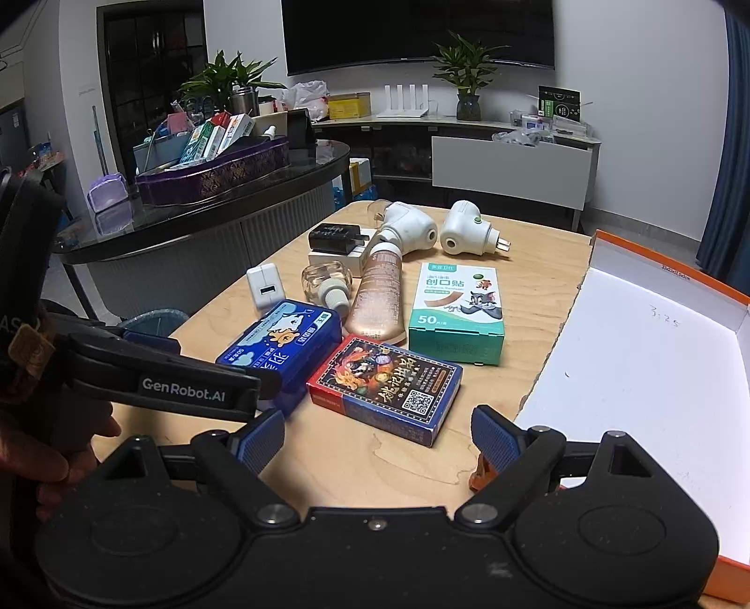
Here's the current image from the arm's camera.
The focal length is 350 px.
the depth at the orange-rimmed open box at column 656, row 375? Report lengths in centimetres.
20.4
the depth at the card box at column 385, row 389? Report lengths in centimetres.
19.4
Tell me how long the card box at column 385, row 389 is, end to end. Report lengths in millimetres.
79
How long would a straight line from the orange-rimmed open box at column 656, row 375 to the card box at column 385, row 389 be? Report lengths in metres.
0.210
